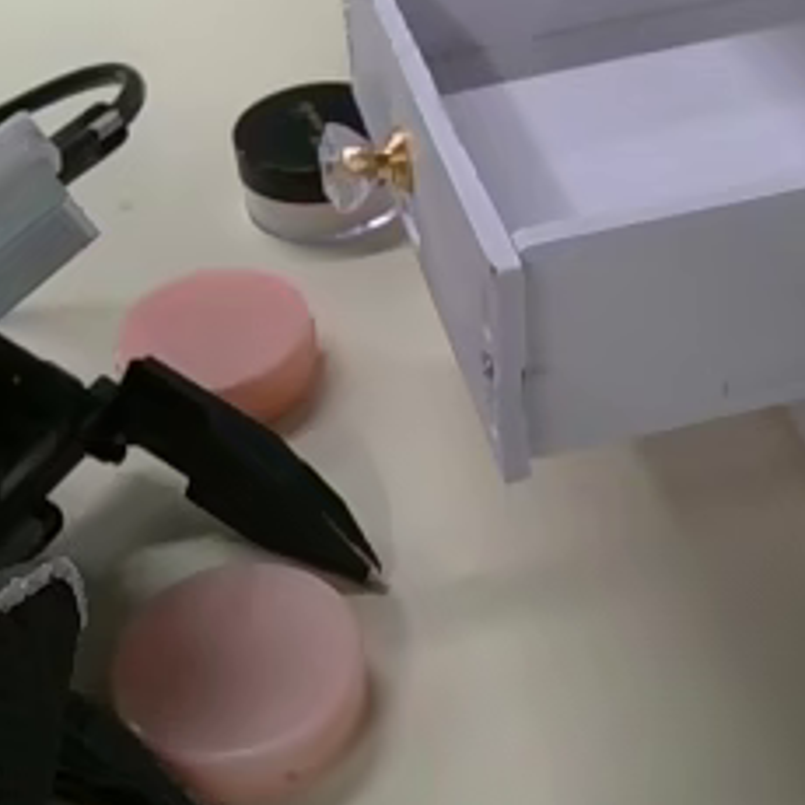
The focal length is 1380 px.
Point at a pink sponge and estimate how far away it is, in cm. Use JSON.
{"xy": [236, 677], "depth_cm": 28.6}
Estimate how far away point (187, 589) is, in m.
0.303
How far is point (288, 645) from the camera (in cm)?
29.0
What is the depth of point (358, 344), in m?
0.378
